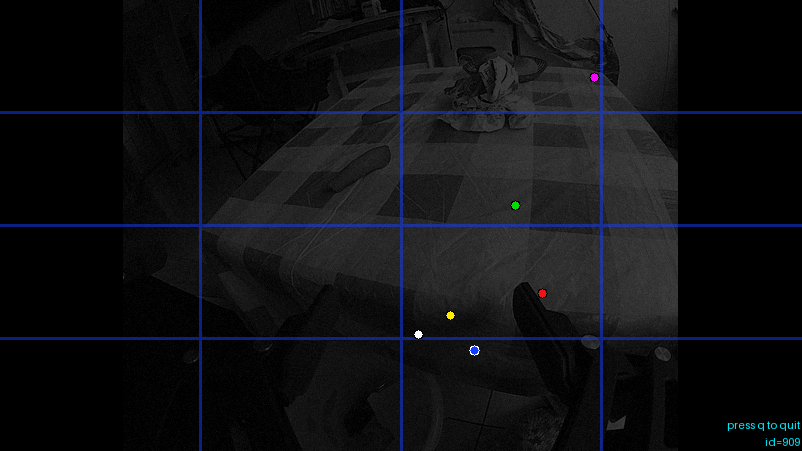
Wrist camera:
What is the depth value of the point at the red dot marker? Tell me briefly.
Somewhere near 121 millimetres.
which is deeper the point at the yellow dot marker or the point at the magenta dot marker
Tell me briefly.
Probably the point at the magenta dot marker.
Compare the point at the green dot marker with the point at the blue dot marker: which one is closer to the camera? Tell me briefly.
I'd say the point at the blue dot marker.
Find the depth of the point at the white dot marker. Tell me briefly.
I'd estimate 157 millimetres.
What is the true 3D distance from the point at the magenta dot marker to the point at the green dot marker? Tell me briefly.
Best guess: 384 millimetres.
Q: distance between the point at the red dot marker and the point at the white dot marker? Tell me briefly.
Around 77 millimetres, point to point.
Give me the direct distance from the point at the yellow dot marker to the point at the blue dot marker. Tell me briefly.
Around 35 millimetres, point to point.
